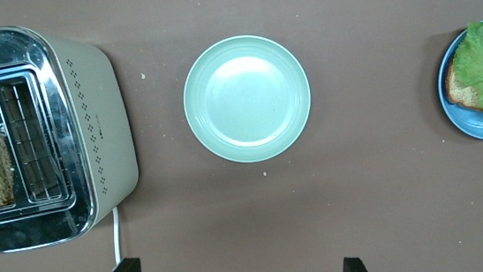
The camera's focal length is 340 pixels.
For the green plate, the width is 20.0 cm.
The distance from the camera to the green plate is 55.5 cm.
